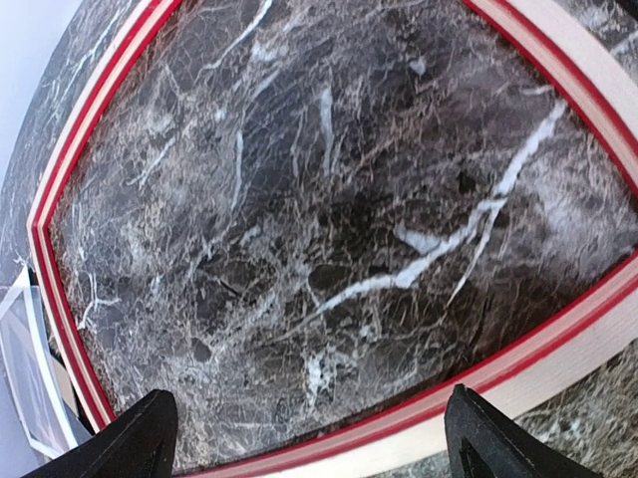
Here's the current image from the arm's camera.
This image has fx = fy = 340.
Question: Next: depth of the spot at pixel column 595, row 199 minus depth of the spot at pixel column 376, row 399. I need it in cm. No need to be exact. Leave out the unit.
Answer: -4

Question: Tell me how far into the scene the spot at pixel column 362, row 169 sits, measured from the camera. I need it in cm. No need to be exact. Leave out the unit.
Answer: 14

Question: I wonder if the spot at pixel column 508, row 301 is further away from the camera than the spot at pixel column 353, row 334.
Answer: nope

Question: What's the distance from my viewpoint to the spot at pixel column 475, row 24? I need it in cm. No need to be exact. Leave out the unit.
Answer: 12

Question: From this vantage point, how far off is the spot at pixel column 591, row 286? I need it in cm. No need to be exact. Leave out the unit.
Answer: 10

